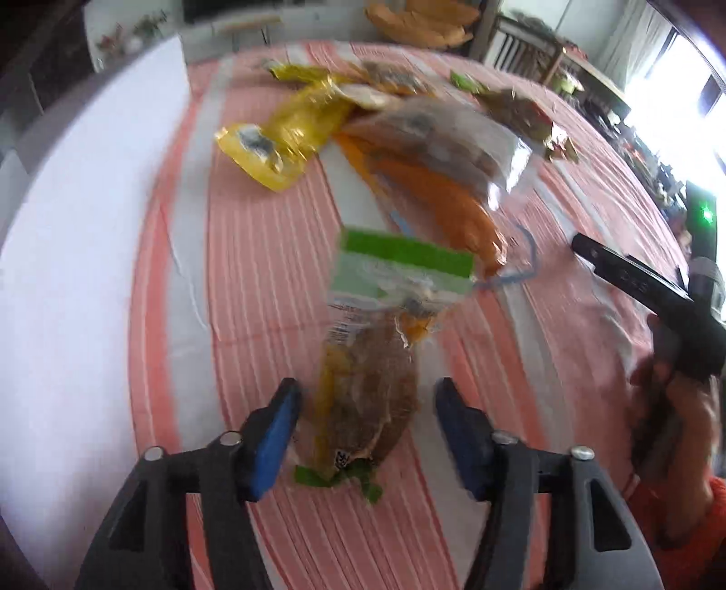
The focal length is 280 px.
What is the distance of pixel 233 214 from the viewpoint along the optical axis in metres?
0.159

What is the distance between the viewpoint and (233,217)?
158 millimetres

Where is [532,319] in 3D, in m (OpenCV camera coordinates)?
(0.109, 0.005, 0.160)

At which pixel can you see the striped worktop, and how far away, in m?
(254, 272), 0.146 m

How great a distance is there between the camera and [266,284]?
14.4cm

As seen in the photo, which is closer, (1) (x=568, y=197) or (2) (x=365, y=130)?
(2) (x=365, y=130)

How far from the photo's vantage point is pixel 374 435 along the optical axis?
0.108 meters

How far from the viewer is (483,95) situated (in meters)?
0.232

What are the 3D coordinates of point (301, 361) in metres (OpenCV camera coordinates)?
(-0.031, 0.024, 0.132)

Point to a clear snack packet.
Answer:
(368, 398)

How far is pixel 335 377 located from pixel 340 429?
2.3cm

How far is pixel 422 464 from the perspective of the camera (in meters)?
0.120

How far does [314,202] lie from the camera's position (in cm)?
17.0

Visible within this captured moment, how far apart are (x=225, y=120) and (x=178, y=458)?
0.917 ft

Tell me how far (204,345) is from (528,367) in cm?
18.3

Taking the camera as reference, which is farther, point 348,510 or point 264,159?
point 264,159

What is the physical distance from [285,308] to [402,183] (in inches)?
4.77

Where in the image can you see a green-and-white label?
[404,268]

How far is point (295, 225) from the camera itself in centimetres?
16.1

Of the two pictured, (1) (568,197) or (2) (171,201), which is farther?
(1) (568,197)
